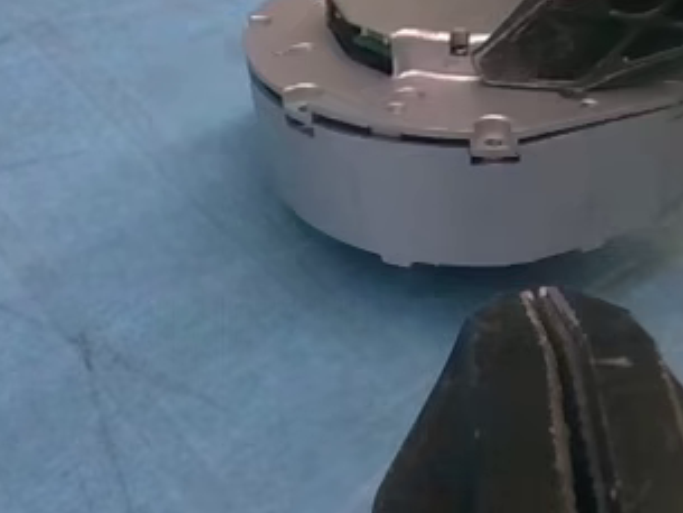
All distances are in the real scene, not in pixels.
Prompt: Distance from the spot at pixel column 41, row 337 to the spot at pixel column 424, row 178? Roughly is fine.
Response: Approximately 7 centimetres.

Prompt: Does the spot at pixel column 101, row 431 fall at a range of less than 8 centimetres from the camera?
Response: No.

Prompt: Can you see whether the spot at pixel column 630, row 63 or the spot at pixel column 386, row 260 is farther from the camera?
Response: The spot at pixel column 386, row 260.

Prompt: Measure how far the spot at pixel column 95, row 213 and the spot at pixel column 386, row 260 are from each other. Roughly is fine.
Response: Approximately 6 centimetres.

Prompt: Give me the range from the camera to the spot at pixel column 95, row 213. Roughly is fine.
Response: Approximately 18 centimetres.

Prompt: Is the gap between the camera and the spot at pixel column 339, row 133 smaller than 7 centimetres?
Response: No.

